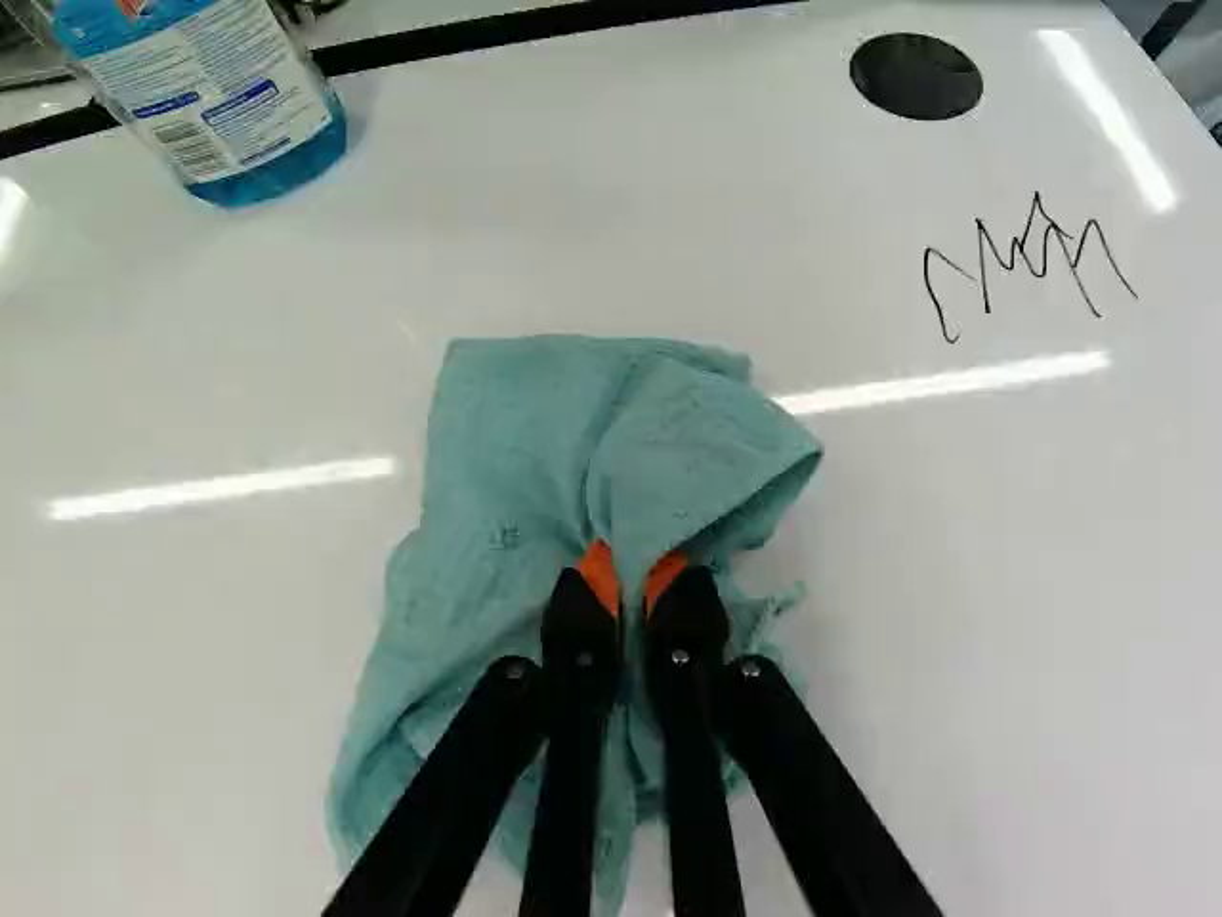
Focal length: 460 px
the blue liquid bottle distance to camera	0.236 metres.
